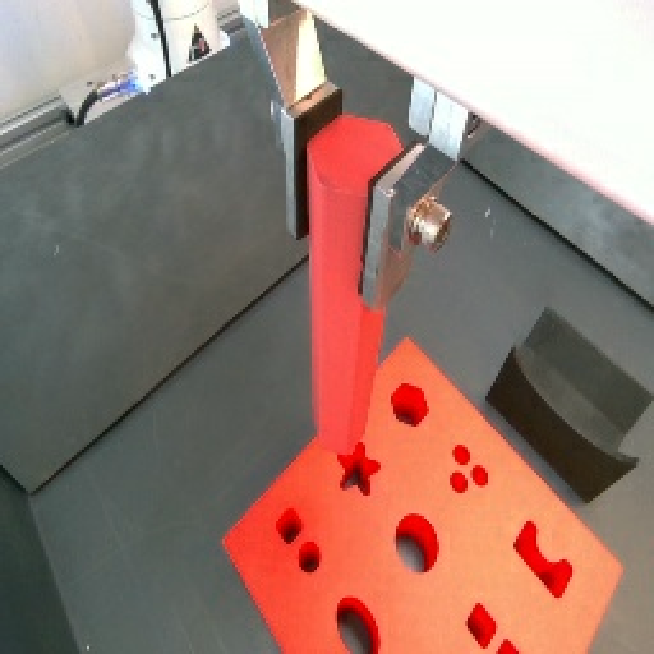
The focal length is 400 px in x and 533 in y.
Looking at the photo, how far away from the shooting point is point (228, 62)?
0.45m

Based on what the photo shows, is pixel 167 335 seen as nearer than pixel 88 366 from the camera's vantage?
No

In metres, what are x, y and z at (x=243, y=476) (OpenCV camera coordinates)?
(-0.075, 0.109, 0.396)

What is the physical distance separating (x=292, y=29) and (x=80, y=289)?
35.1cm

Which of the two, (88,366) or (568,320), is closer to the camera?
(88,366)

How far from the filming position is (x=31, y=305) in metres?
0.36

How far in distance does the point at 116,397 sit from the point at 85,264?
0.10 m

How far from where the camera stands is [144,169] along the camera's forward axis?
0.41 metres

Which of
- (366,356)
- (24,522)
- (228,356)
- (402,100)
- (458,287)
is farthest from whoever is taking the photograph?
(402,100)

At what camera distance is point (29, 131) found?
66.4 cm

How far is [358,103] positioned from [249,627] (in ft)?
1.69

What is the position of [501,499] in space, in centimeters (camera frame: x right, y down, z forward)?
(15.5, 10.8, 33.8)

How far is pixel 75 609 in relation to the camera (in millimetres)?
343

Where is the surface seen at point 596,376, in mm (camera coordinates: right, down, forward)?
(294, 37, 420)

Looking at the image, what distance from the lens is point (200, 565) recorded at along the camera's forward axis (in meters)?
0.36

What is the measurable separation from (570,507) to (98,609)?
0.44m

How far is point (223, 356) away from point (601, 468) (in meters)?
0.38

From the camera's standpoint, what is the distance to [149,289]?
421mm

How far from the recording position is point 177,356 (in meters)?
0.44

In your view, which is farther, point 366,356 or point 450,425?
point 450,425

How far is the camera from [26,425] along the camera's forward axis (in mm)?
371

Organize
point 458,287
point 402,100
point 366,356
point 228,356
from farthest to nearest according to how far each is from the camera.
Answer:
1. point 402,100
2. point 458,287
3. point 228,356
4. point 366,356

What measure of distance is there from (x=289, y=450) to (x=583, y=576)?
0.26 meters
